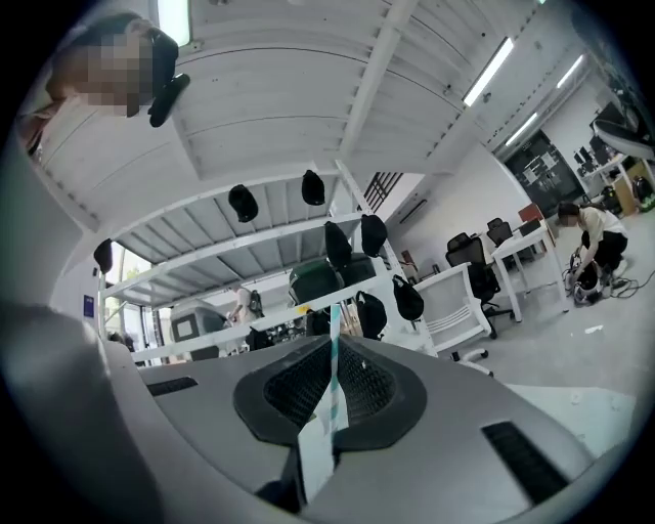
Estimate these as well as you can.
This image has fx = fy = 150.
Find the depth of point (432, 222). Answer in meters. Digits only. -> 4.03
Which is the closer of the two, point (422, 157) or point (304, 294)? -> point (304, 294)
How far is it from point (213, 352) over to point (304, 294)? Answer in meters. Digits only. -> 1.84
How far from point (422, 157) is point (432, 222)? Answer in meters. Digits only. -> 2.04
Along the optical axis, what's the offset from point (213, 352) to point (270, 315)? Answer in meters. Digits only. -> -0.88
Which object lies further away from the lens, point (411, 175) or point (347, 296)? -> point (411, 175)
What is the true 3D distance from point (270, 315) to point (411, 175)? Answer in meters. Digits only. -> 4.12
